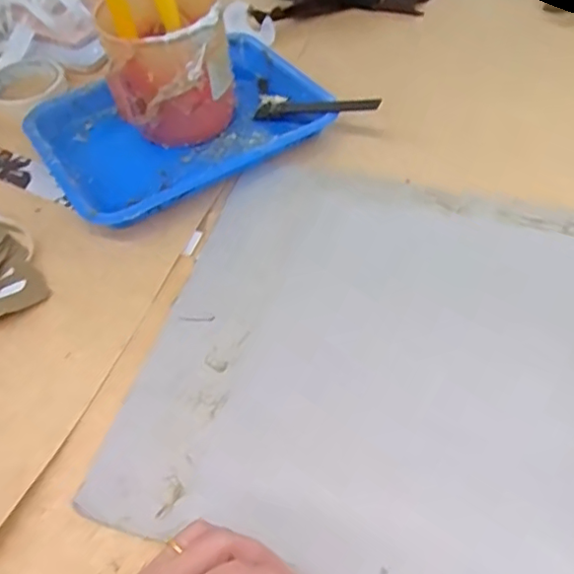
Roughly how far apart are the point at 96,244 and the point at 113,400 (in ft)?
0.508

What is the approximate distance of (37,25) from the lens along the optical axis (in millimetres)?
720

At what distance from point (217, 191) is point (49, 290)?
0.177 metres

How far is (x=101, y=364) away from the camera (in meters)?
0.451

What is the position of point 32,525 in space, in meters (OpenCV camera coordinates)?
(-0.164, 0.153, 0.377)

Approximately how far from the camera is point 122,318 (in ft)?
1.569

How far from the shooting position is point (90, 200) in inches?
20.87

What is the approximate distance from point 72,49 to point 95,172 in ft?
0.667

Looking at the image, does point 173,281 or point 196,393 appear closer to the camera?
point 196,393

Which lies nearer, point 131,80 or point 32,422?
point 32,422

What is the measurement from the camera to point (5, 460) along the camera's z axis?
40.3 cm

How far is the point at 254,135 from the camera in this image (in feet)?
2.015

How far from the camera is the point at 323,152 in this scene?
584 mm

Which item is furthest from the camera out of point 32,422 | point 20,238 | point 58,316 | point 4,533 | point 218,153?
point 218,153

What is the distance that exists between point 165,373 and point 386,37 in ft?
1.685

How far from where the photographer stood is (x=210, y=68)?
1.803 feet

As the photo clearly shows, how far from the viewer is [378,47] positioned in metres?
0.715

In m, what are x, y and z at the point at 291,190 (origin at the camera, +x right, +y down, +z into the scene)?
(0.004, -0.091, 0.554)

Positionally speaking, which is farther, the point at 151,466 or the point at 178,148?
the point at 178,148

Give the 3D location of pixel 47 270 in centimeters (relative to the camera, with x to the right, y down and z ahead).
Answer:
(-20.9, -1.4, 51.2)

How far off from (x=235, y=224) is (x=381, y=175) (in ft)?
0.487

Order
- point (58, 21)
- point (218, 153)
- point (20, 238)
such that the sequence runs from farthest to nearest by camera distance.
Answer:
point (58, 21)
point (218, 153)
point (20, 238)

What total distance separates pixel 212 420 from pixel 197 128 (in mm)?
303
